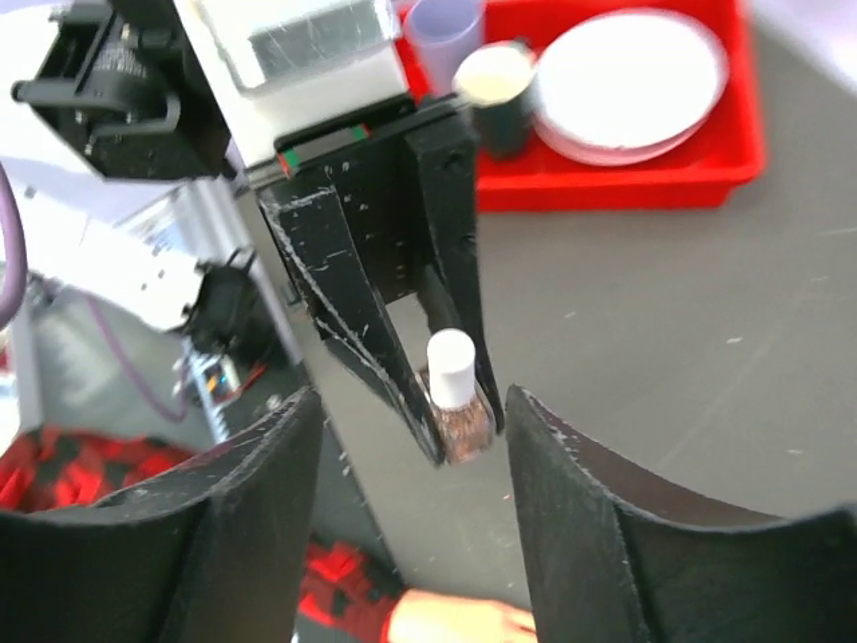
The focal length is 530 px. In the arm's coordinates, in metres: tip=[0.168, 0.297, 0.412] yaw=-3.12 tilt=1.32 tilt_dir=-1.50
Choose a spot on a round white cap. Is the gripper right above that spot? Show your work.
Round white cap: pixel (450, 351)
Spot straight below the gripper: (448, 442)
Offset right in the image ≈ 0.007 m
Offset up in the image ≈ 0.021 m
Image right, in the arm's axes = (cos(yaw), sin(yaw)) = (cos(-3.12), sin(-3.12)) = (-1.000, -0.022)
Image up, in the arm's axes = (-sin(yaw), cos(yaw)) = (0.022, -1.000)
Move = offset right × image right + offset up × image up = 0.007 × (-1.000, -0.022) + 0.021 × (0.022, -1.000) = (-0.007, -0.021) m
Goal = tip + move = (0.168, 0.297) + (-0.007, -0.021) = (0.161, 0.276) m
Length of the move = √((-0.007)² + (-0.021)²) = 0.022 m
Lined up (within 0.02 m)? 0.022 ≥ 0.02, so no
